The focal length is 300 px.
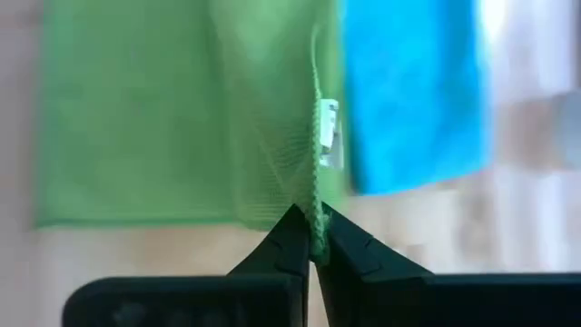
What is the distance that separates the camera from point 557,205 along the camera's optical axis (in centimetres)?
34.7

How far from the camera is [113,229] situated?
16.7 centimetres

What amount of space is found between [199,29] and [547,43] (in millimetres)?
399

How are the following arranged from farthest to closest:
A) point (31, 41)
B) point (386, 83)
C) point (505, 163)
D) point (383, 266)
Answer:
point (505, 163)
point (386, 83)
point (31, 41)
point (383, 266)

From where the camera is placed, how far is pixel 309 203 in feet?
0.317

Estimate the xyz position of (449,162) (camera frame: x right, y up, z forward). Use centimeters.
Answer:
(13.9, 0.2, 25.5)

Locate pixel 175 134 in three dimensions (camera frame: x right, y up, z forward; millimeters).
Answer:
(-70, 18, 181)

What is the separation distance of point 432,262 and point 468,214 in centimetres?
6.3

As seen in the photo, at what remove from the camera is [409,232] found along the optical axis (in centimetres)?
25.4

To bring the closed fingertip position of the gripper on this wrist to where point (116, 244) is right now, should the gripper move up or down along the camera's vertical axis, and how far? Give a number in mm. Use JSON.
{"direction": "down", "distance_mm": 28}

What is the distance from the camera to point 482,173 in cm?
29.4

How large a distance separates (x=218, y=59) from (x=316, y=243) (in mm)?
149

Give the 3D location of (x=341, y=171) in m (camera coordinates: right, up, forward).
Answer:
(0.040, -0.005, 0.227)

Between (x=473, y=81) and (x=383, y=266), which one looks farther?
(x=473, y=81)

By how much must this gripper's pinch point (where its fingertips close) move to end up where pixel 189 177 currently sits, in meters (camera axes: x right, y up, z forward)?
(-0.073, 0.010, 0.074)

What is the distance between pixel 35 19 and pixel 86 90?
1.66 inches

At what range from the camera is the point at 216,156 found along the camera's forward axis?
190 mm

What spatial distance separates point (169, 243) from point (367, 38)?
0.205 metres

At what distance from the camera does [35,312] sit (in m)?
0.152

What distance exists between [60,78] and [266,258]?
0.545 ft

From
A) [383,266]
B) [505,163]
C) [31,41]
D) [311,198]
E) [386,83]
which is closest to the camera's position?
[383,266]

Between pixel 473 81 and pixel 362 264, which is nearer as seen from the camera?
pixel 362 264

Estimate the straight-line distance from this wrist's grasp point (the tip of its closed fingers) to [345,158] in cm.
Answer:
12.3

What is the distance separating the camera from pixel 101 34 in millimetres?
167

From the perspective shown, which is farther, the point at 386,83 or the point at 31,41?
the point at 386,83

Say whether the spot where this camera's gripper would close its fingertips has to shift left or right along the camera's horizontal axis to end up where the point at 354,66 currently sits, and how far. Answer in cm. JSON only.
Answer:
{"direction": "right", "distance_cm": 3.9}

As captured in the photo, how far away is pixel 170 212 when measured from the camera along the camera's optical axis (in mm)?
179
